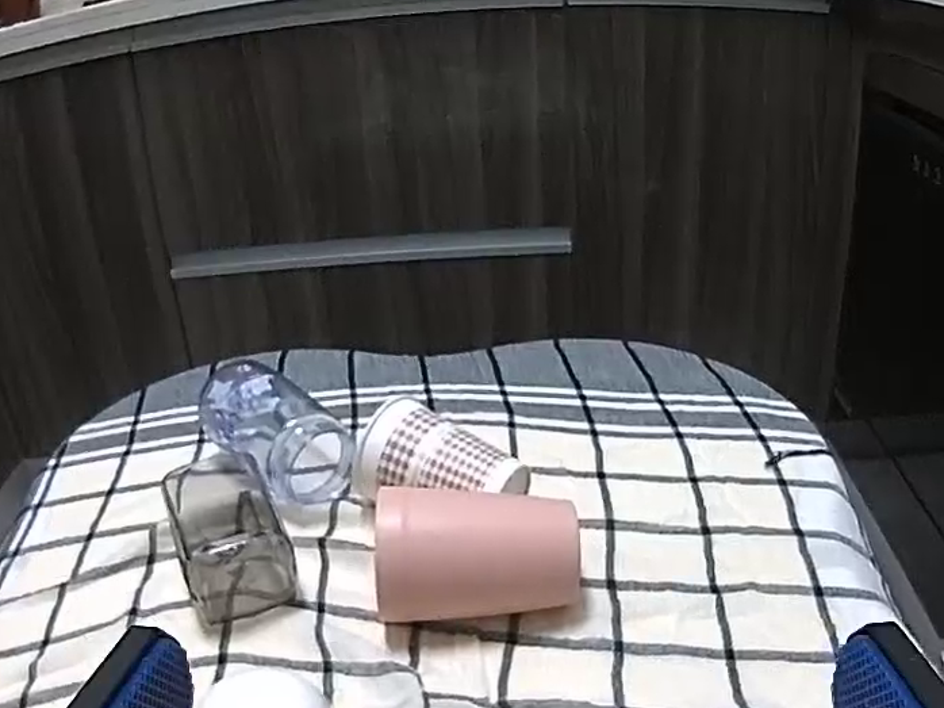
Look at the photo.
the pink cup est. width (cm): 6
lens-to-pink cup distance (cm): 42
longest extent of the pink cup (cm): 10
